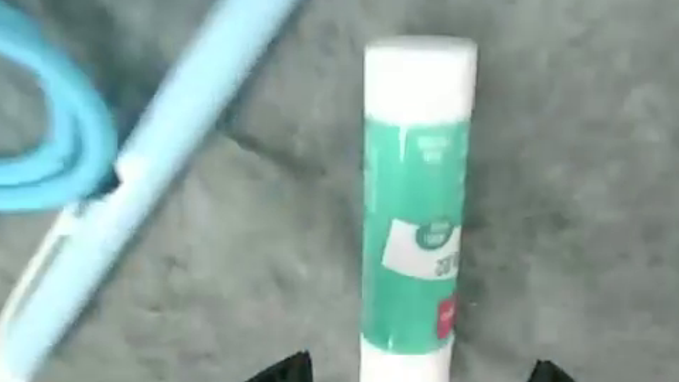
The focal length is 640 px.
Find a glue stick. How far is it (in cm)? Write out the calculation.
Position in the image: (418, 220)
Edges: (362, 235), (460, 236)
Apparent span = √((460 − 362)² + (236 − 235)²) = 98 px
Actual span ≈ 2.0 cm
Depth = focal length × actual span ÷ apparent span = 640 × 2.0 ÷ 98 = 13.1 cm
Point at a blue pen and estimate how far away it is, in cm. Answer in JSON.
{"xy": [176, 135], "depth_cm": 13.1}
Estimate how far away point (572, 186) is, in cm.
13.9
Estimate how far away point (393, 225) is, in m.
0.126
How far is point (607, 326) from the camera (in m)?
0.153
